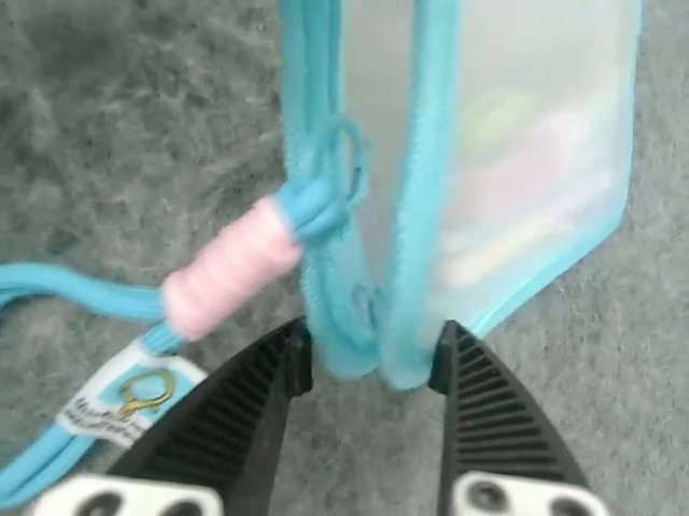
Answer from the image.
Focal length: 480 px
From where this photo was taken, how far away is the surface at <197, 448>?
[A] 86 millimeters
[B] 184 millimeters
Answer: A
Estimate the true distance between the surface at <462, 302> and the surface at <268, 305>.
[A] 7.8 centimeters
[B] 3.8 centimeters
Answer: A
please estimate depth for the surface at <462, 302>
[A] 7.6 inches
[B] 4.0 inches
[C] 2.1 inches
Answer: A
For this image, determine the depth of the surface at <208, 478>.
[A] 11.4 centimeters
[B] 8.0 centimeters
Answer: B
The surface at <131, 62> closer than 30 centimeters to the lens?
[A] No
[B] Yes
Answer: B
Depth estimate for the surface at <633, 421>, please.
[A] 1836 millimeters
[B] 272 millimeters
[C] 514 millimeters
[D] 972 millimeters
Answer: B
